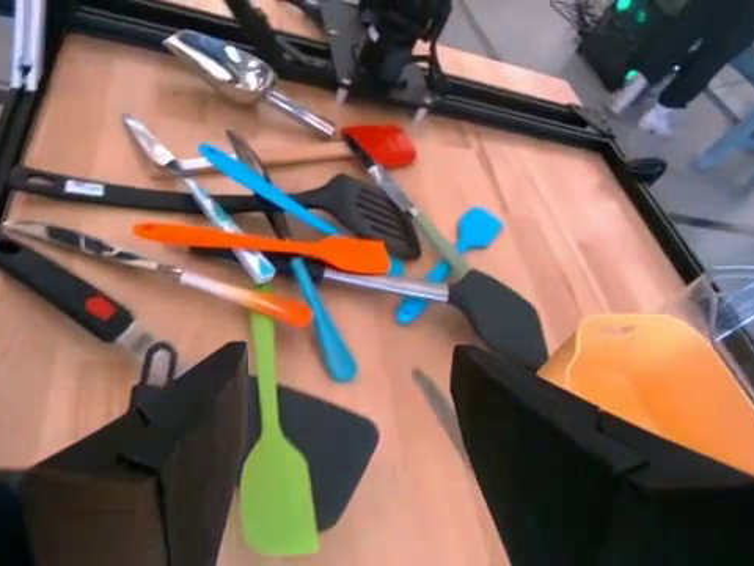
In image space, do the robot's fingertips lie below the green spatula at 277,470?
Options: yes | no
no
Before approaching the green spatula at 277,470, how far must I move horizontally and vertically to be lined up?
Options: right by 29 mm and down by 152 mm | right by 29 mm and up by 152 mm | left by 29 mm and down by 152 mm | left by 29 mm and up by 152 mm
left by 29 mm and down by 152 mm
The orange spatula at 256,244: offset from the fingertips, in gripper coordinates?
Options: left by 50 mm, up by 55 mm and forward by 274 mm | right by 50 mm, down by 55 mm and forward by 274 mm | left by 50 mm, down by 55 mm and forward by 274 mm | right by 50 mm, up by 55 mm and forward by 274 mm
left by 50 mm, down by 55 mm and forward by 274 mm
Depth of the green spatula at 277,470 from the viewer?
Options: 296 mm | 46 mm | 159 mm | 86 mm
296 mm
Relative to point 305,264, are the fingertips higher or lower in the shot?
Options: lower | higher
lower
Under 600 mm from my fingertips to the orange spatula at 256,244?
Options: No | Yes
Yes
